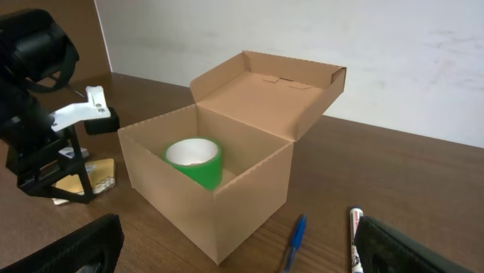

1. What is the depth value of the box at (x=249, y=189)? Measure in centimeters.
26.1
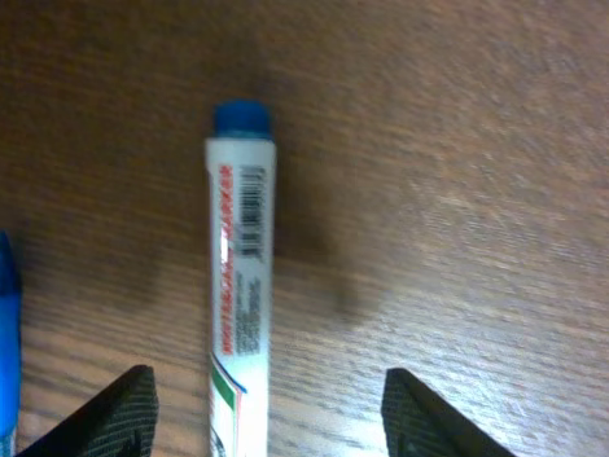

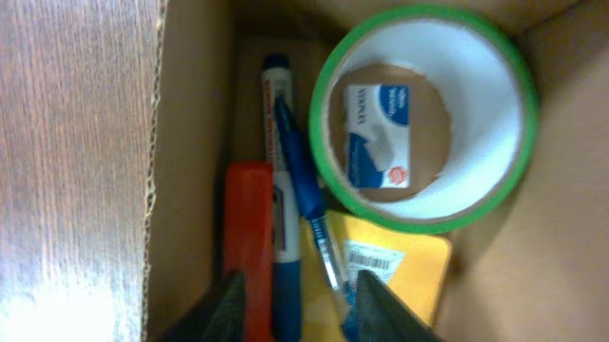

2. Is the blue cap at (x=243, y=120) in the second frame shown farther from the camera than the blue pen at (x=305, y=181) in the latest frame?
No.
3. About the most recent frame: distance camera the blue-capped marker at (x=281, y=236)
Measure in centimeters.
14.3
